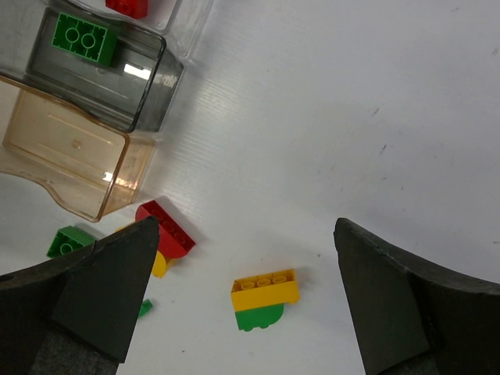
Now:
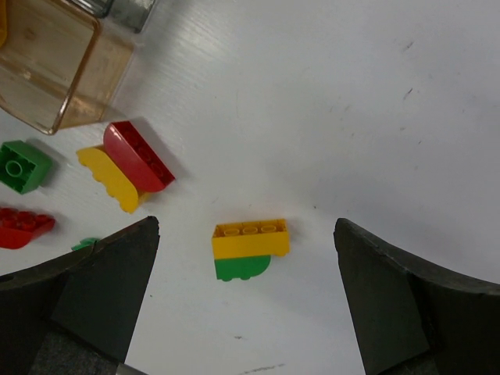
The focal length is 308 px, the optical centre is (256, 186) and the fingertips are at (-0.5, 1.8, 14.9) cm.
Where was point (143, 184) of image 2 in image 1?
[169, 252]
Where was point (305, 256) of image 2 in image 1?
[315, 302]
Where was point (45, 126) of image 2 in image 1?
[92, 216]
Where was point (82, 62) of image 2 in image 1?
[117, 165]
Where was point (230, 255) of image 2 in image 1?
[248, 307]
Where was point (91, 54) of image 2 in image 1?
[123, 158]
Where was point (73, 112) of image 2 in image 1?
[112, 201]
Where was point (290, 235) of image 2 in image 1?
[299, 283]
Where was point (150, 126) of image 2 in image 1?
[171, 202]
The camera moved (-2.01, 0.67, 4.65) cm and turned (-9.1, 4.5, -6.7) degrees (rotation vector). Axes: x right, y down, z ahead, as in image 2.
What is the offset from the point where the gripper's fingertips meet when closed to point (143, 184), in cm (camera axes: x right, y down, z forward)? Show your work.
Match in image 1: (169, 252)
Lens distortion: small
With the camera's turn undone = (169, 252) rotated by (9.1, -4.5, 6.7) degrees = (140, 191)
Parallax in y = 191 - 184 = 7 px, too small to triangulate
Depth by eye ≈ 24.1 cm
Right of the camera = (x - centre x) * depth / focal length = (143 - 256) * 24.1 / 308 = -8.8 cm
Down from the camera = (y - centre y) * depth / focal length = (184 - 186) * 24.1 / 308 = -0.2 cm
Offset = (right, down, depth) - fingertips = (-8.8, -0.2, 24.1) - (-0.5, 1.8, 14.9) = (-8.3, -2.0, 9.2) cm
If I closed now, would that point be between the fingertips? no
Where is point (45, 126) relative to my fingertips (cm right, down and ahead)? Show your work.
Match in image 1: (92, 216)
Lens distortion: small, but the shift is too small to rely on once the turn is undone
Depth by eye ≈ 19.8 cm
Right of the camera = (x - centre x) * depth / focal length = (45 - 256) * 19.8 / 308 = -13.6 cm
Down from the camera = (y - centre y) * depth / focal length = (126 - 186) * 19.8 / 308 = -3.9 cm
Offset = (right, down, depth) - fingertips = (-13.6, -3.9, 19.8) - (-0.5, 1.8, 14.9) = (-13.1, -5.7, 4.9) cm
If I closed now, would that point be between the fingertips? no
